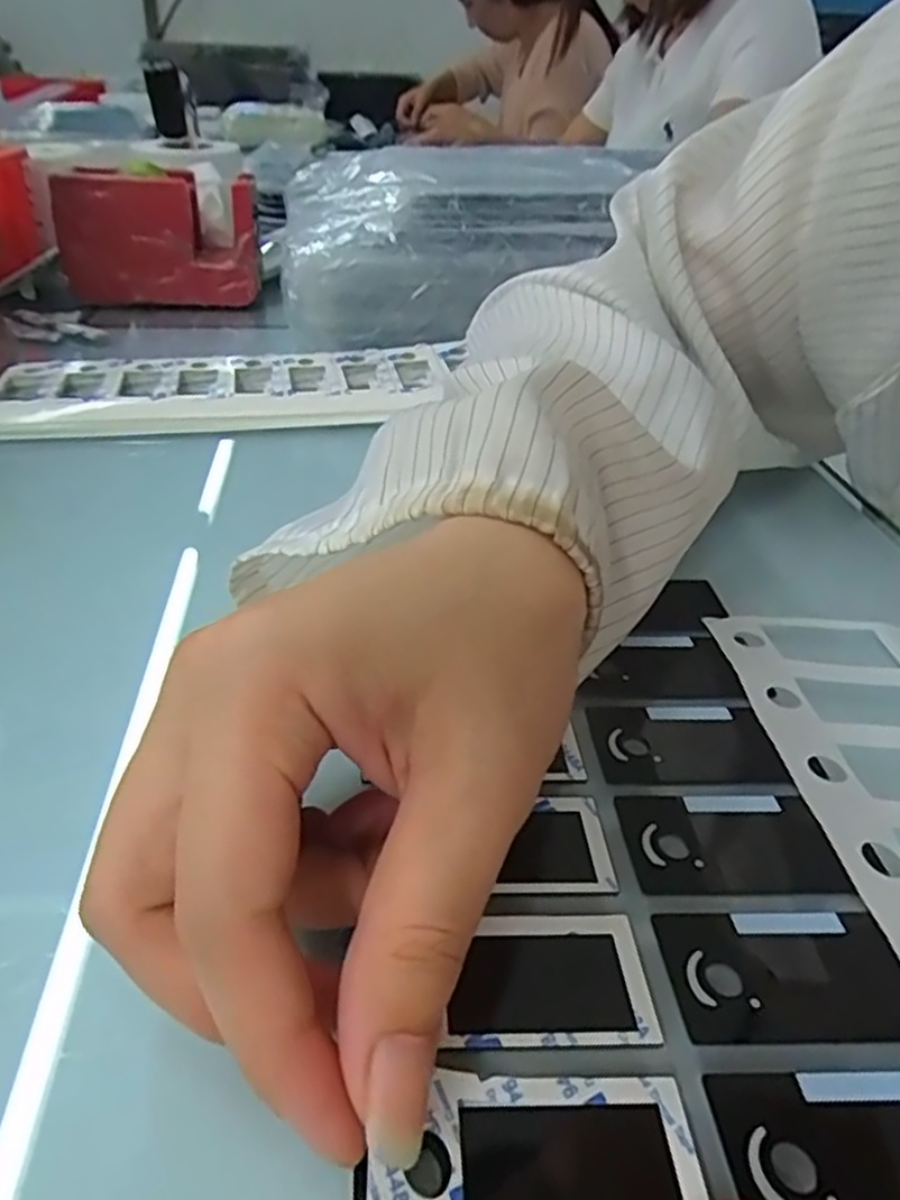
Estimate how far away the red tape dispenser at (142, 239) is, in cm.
51.9
